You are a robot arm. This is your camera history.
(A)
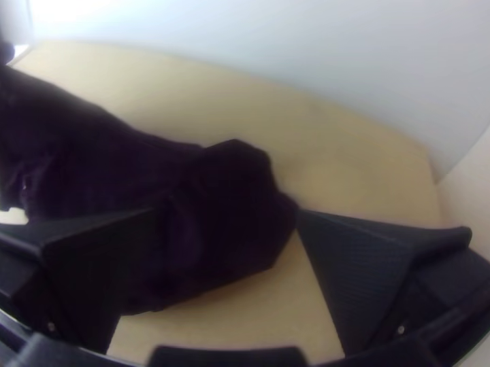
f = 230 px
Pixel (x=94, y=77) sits 38.3 cm from the camera.
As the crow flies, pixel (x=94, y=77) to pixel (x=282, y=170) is 42.6 cm.
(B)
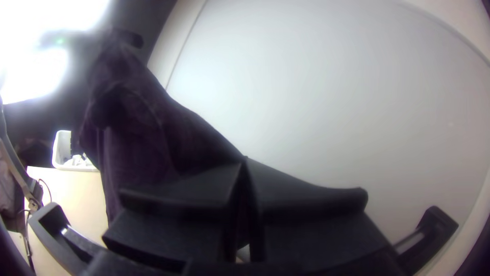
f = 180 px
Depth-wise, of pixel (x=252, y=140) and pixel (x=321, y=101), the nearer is pixel (x=321, y=101).
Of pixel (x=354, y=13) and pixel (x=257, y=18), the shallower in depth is pixel (x=354, y=13).
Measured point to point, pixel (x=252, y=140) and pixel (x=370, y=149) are 44.5 cm apart.
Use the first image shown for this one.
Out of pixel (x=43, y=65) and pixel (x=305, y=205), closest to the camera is pixel (x=305, y=205).
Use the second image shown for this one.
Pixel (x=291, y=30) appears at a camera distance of 66.6 cm.
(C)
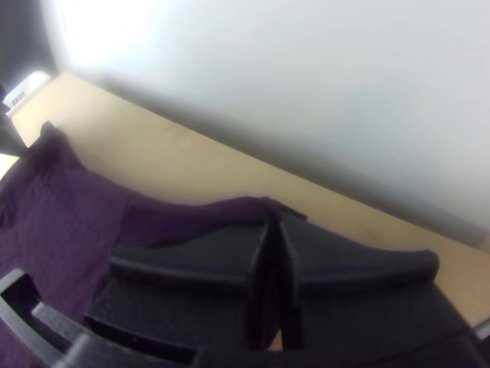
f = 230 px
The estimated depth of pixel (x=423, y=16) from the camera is 14.2 cm.
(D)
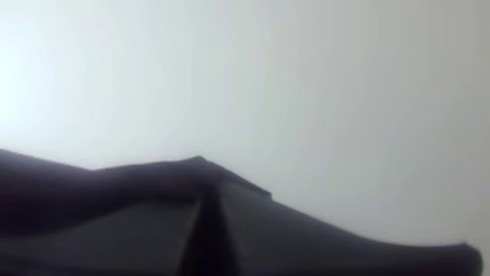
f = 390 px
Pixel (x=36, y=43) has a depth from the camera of 84.5 cm.
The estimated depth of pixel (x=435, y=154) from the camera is 65.7 cm.
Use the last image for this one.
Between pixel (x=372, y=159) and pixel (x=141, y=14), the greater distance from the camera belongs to pixel (x=141, y=14).
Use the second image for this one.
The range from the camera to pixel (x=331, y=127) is 53.7 cm.
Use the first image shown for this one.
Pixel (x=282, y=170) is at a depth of 33.6 cm.
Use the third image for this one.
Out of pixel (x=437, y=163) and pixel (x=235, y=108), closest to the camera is pixel (x=437, y=163).
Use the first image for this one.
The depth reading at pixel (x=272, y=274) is 25.5 cm.
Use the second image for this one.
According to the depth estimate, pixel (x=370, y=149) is 45.1 cm from the camera.
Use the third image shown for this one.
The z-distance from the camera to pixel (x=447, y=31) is 13.6 cm.
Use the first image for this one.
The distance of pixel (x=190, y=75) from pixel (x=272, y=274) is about 38.9 cm.
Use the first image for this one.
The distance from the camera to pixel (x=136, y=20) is 48.4 cm.
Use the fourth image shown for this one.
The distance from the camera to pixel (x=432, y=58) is 66.3 cm.
